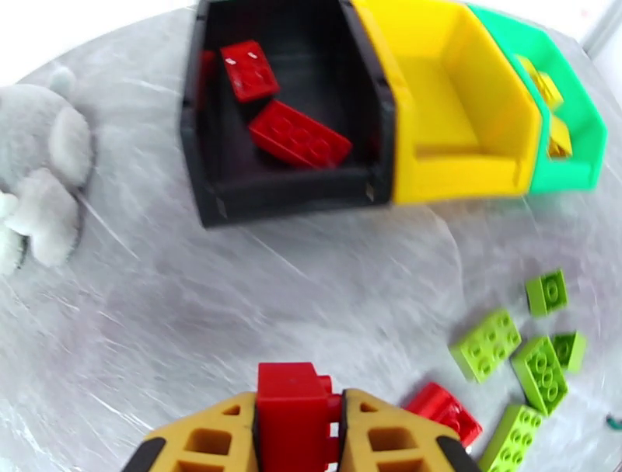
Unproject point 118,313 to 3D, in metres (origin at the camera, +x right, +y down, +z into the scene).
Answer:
(-0.132, 0.050, 0.204)

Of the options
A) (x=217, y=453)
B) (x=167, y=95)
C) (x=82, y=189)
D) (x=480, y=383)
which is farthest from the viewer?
(x=167, y=95)

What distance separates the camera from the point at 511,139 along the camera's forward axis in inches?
7.94

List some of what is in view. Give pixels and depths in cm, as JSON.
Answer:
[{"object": "green bin", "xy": [571, 175], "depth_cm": 20.5}, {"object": "black bin", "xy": [288, 203], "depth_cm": 19.3}, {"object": "red brick", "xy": [288, 384], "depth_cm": 8.9}, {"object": "yellow bin", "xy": [467, 175], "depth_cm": 19.5}]

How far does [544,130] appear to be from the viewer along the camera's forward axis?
17.6 cm

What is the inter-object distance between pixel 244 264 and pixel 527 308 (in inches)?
8.85

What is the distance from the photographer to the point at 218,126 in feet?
0.767

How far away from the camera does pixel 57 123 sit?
18.7cm

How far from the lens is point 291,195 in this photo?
19.1cm

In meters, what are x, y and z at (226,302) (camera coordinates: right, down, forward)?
(-0.049, 0.039, 0.209)

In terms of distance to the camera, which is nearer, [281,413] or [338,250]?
[281,413]

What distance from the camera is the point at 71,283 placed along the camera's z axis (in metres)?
0.207

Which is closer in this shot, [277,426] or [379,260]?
[277,426]

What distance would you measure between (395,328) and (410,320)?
0.041ft

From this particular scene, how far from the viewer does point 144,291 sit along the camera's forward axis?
20.9cm

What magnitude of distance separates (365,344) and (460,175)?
5.05 inches

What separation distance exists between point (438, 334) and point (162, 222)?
0.698 feet

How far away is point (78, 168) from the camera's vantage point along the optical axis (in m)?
0.213
